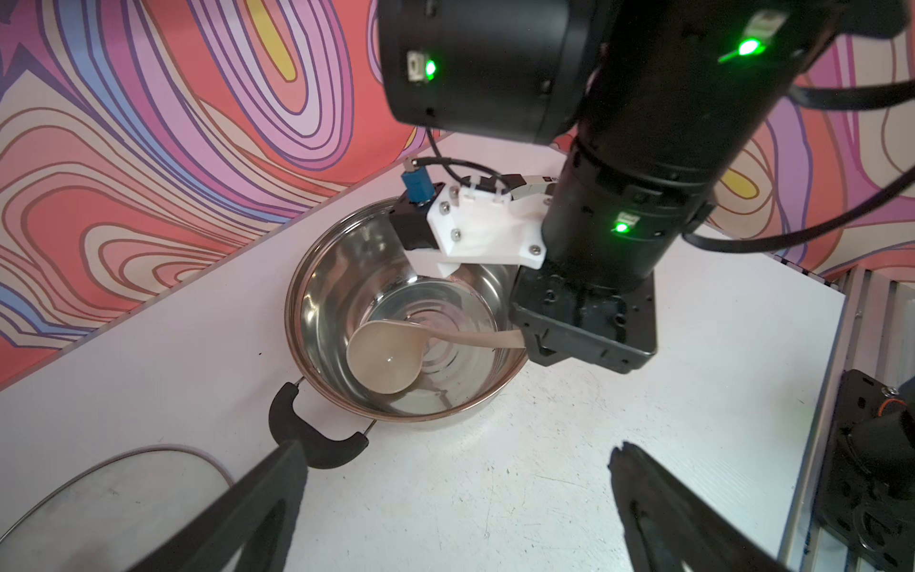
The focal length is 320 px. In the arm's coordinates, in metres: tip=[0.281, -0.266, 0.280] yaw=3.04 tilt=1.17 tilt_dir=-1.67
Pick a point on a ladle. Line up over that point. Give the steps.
Ladle: pixel (385, 358)
Where the gripper would land: (459, 533)
Gap right in the image ≈ -0.079 m
Gap up in the image ≈ 0.139 m
Image right, in the arm's axes = (cos(yaw), sin(yaw)) = (cos(3.04), sin(3.04)) = (-0.995, 0.101)
Image up, in the arm's axes = (-sin(yaw), cos(yaw)) = (-0.101, -0.995)
Move = gap right × image right + gap up × image up = -0.079 × (-0.995, 0.101) + 0.139 × (-0.101, -0.995) = (0.065, -0.146) m
New position = tip + move = (0.281, -0.266) + (0.065, -0.146) = (0.346, -0.412) m
Distance to move = √(0.065² + (-0.146)²) = 0.160 m
Lined up before the move (within 0.02 m)? 0.160 ≥ 0.02, so no
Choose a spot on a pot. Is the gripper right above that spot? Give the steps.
Pot: pixel (317, 306)
Where the gripper would land: (459, 533)
Gap right in the image ≈ -0.155 m
Gap up in the image ≈ 0.181 m
Image right, in the arm's axes = (cos(yaw), sin(yaw)) = (cos(3.04), sin(3.04)) = (-0.995, 0.101)
Image up, in the arm's axes = (-sin(yaw), cos(yaw)) = (-0.101, -0.995)
Move = gap right × image right + gap up × image up = -0.155 × (-0.995, 0.101) + 0.181 × (-0.101, -0.995) = (0.136, -0.196) m
New position = tip + move = (0.281, -0.266) + (0.136, -0.196) = (0.417, -0.462) m
Distance to move = √(0.136² + (-0.196)²) = 0.239 m
Lined up (within 0.02 m)? 0.239 ≥ 0.02, so no
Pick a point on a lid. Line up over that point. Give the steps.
Lid: pixel (124, 494)
Where the gripper would land: (459, 533)
Gap right in the image ≈ -0.337 m
Gap up in the image ≈ 0.029 m
Image right, in the arm's axes = (cos(yaw), sin(yaw)) = (cos(3.04), sin(3.04)) = (-0.995, 0.101)
Image up, in the arm's axes = (-sin(yaw), cos(yaw)) = (-0.101, -0.995)
Move = gap right × image right + gap up × image up = -0.337 × (-0.995, 0.101) + 0.029 × (-0.101, -0.995) = (0.332, -0.063) m
New position = tip + move = (0.281, -0.266) + (0.332, -0.063) = (0.613, -0.329) m
Distance to move = √(0.332² + (-0.063)²) = 0.338 m
Lined up before the move (within 0.02 m)? 0.338 ≥ 0.02, so no
